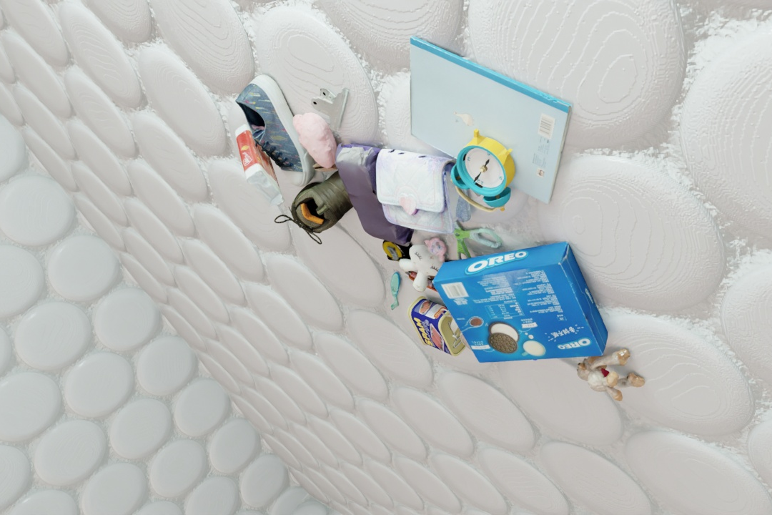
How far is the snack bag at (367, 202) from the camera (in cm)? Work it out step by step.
Edges: (356, 144), (397, 244)
Actual size ≈ 19.5 cm
Size in pixels = √((397 − 356)² + (244 − 144)²) = 108 px
Focal length ≈ 660 px
Depth = focal length × actual size ÷ size in pixels = 660 × 19.5 ÷ 108 = 119.2 cm
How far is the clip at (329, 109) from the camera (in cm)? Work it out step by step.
Edges: (331, 91), (332, 130)
Actual size ≈ 6.6 cm
Size in pixels = √((332 − 331)² + (130 − 91)²) = 39 px
Depth = focal length × actual size ÷ size in pixels = 660 × 6.6 ÷ 39 = 111.7 cm
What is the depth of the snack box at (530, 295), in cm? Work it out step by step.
Edges: (443, 301), (595, 301)
Actual size ≈ 25.0 cm
Size in pixels = 595 − 443 = 152 px
Depth = focal length × actual size ÷ size in pixels = 660 × 25.0 ÷ 152 = 108.6 cm
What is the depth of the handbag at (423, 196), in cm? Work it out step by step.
Edges: (379, 201), (466, 202)
Actual size ≈ 14.4 cm
Size in pixels = √((466 − 379)² + (202 − 201)²) = 87 px
Depth = focal length × actual size ÷ size in pixels = 660 × 14.4 ÷ 87 = 109.2 cm
